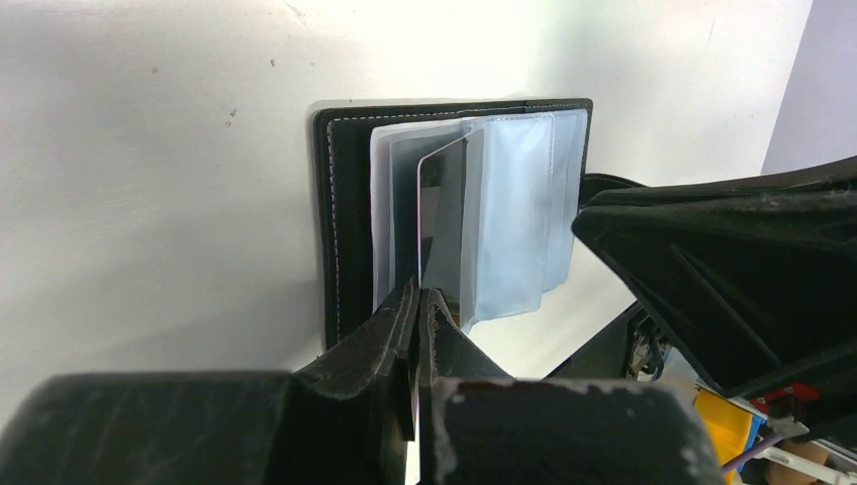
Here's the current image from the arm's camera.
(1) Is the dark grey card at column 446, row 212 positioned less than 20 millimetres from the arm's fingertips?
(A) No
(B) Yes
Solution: (A) No
